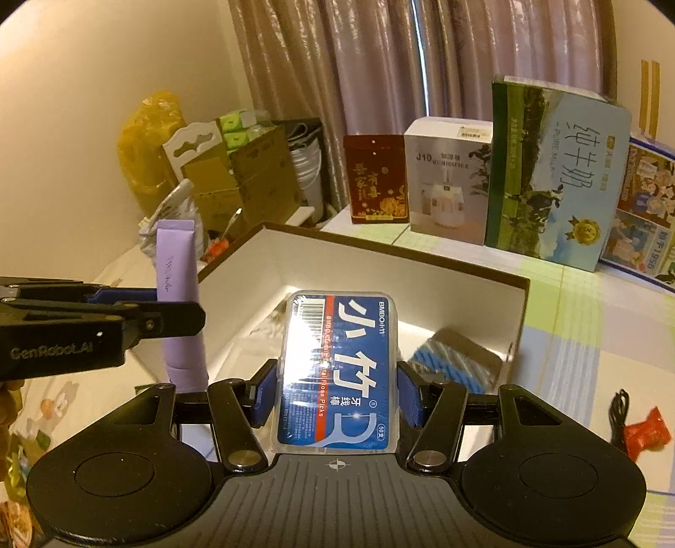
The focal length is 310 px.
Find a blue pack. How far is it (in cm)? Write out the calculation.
Pixel: (336, 387)
Edges: (279, 371), (395, 373)
Size in pixels = √((395 - 279)² + (373 - 371)²) = 116 px
Actual size ≈ 4.8 cm
Depth = focal length · actual size / size in pixels = 310 · 4.8 / 116 = 12.8 cm
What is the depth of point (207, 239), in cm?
103.0
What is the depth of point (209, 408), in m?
0.077
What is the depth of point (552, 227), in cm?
38.9
